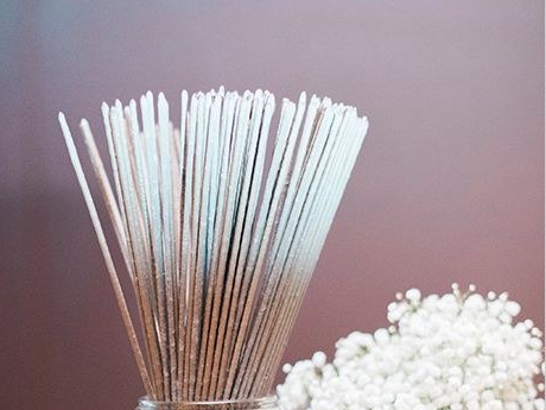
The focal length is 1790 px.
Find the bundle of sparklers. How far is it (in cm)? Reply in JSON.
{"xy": [216, 229], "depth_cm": 88.6}
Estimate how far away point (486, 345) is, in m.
0.987
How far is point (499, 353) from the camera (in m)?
0.986
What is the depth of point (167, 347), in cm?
91.0
